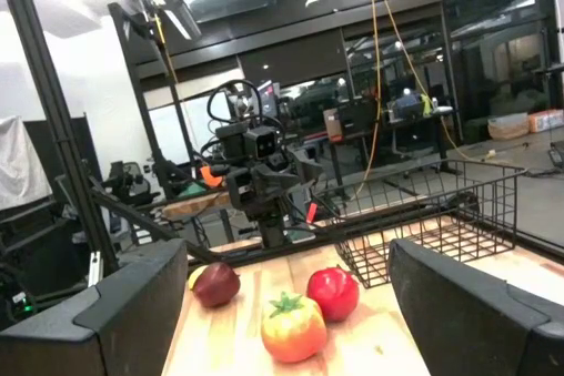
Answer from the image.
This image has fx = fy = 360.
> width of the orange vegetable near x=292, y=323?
7.4 centimeters.
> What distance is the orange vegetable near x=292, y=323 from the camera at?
40.3 centimeters.
